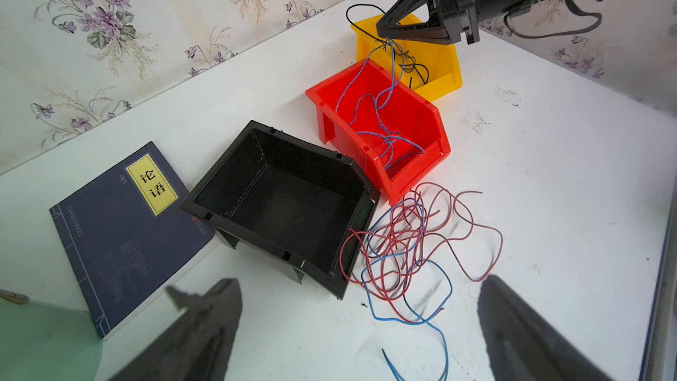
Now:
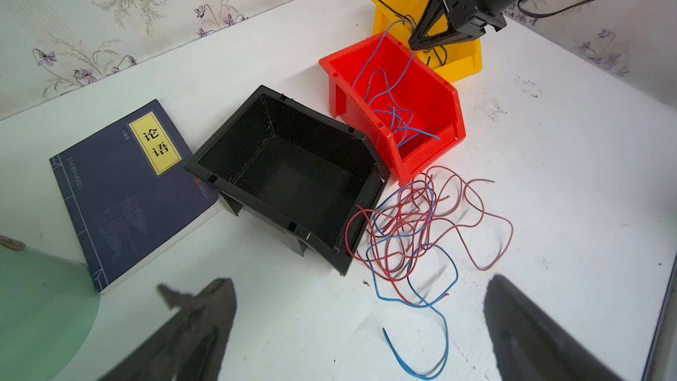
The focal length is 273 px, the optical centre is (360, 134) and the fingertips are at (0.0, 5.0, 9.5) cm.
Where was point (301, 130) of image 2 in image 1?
[292, 160]
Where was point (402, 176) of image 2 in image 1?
[392, 196]
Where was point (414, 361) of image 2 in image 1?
[415, 379]
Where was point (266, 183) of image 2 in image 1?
[261, 215]
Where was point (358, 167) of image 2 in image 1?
[350, 189]
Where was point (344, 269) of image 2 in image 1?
[341, 293]
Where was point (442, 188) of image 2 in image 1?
[431, 203]
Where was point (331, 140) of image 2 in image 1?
[321, 167]
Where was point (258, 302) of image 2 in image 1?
[258, 335]
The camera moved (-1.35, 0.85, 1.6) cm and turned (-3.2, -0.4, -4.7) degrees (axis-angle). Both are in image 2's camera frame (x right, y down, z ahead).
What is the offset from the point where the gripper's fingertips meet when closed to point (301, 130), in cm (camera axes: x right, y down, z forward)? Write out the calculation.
Same point in image 1: (292, 160)
Lens distortion: small
Corrected for the turn = (292, 160) rotated by (3.2, 0.4, 4.7) degrees = (293, 139)
Shift in y = 139 - 130 = 9 px, too small to triangulate
Estimated depth ≈ 33.9 cm
Right of the camera = (x - centre x) · depth / focal length = (301 - 360) · 33.9 / 273 = -7.3 cm
Down from the camera = (y - centre y) · depth / focal length = (130 - 134) · 33.9 / 273 = -0.5 cm
From the fingertips = (right, down, depth) - fingertips = (-7.3, -0.5, 33.9) - (0.0, 5.0, 9.5) = (-7.3, -5.5, 24.4) cm
Between the fingers? no
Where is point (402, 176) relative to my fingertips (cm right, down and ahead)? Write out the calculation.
Same point in image 1: (392, 196)
Lens distortion: small
Corrected for the turn = (392, 196) rotated by (3.2, 0.4, 4.7) degrees = (389, 183)
Shift in x = 389 - 402 = -13 px
Pixels from centre = 389 - 360 = 29 px
Depth = (focal length · move right - pixels from centre · move ahead) / shift = (273 · (-1.35) - 29 · 1.6) / (-13) = (-368.55 - 46.4) / (-13) = -414.95 / (-13) = 31.9 cm
Right of the camera ≈ 4.9 cm
Down from the camera ≈ 4.6 cm
From the fingertips = (right, down, depth) - fingertips = (4.9, 4.6, 31.9) - (0.0, 5.0, 9.5) = (4.9, -0.4, 22.4) cm
Between the fingers? no
